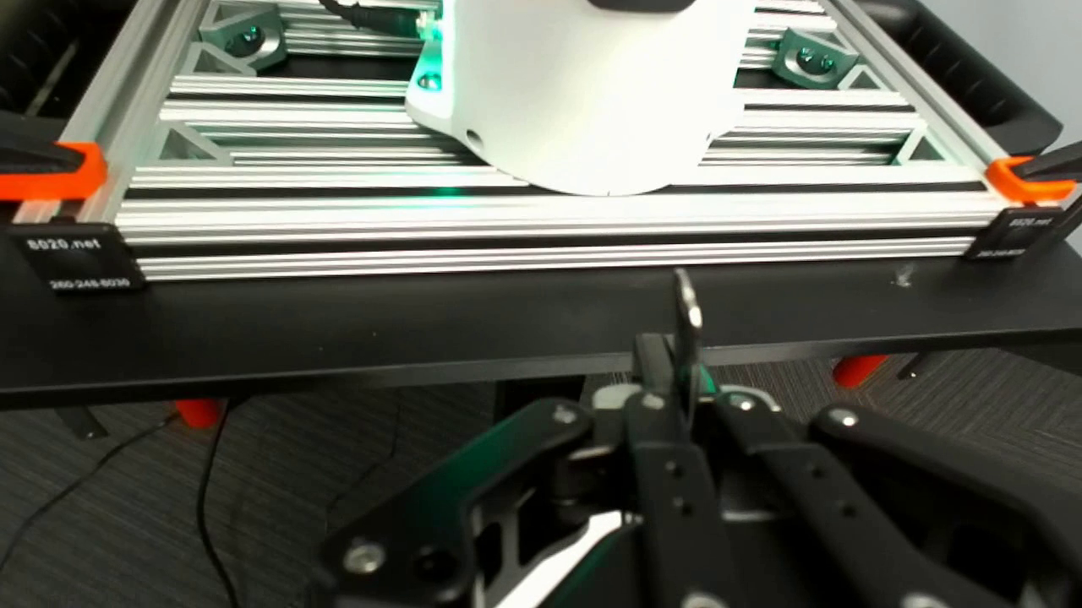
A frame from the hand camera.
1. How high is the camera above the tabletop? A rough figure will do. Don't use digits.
Two hundred thirty-three millimetres
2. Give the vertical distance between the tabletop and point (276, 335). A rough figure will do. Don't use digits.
Zero millimetres
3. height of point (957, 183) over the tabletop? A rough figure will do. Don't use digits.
Thirty-seven millimetres
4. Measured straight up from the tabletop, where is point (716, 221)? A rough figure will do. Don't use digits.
Thirty-three millimetres
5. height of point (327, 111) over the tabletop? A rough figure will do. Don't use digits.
Thirty-seven millimetres
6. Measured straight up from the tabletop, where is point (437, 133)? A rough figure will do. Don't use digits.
Thirty millimetres
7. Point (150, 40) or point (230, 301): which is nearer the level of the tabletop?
Point (230, 301)
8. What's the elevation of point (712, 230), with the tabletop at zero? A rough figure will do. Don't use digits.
Twenty-seven millimetres
